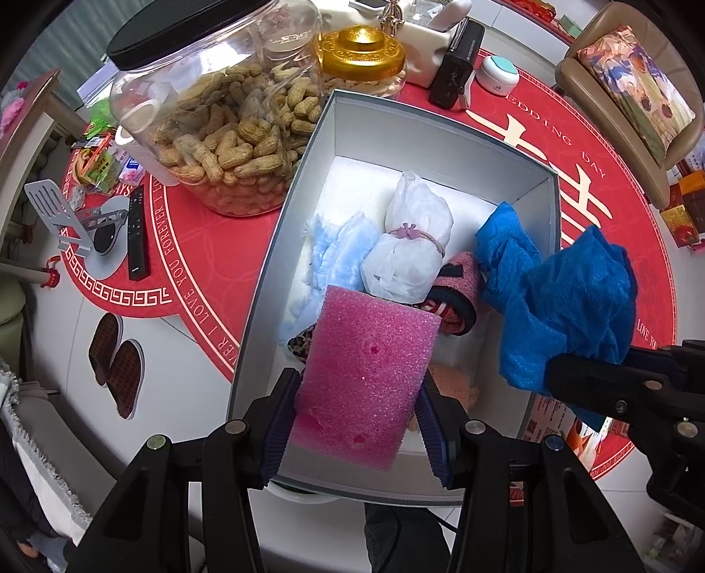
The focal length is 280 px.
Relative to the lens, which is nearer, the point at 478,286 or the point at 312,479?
the point at 312,479

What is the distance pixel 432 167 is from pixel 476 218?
0.072 m

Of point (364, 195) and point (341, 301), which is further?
point (364, 195)

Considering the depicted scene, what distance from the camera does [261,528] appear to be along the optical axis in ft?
1.929

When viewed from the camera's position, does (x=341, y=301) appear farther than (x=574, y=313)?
Yes

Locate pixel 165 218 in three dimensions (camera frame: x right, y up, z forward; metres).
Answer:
(-0.214, 0.081, 0.258)

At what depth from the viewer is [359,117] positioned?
203 mm

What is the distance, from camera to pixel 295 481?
143mm

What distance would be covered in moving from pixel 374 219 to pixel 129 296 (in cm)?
37.3

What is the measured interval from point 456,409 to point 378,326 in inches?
1.67

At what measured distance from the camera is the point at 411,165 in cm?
25.6

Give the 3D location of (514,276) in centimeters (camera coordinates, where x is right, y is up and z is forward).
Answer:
(11.9, 0.9, 17.9)

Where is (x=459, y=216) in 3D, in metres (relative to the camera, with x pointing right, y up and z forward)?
(0.111, 0.074, 0.269)

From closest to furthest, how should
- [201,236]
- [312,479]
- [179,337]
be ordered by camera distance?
[312,479], [201,236], [179,337]

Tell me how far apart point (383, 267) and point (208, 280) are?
0.568ft

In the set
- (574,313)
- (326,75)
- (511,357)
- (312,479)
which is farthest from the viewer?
(326,75)

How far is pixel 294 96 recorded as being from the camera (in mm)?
191

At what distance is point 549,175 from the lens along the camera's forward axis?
7.25 inches

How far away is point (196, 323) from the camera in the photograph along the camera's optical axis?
0.246m

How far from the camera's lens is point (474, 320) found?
0.727 ft

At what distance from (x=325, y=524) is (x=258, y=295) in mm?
854

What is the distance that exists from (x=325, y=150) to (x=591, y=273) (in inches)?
8.69

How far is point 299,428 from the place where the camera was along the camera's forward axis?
0.100 meters
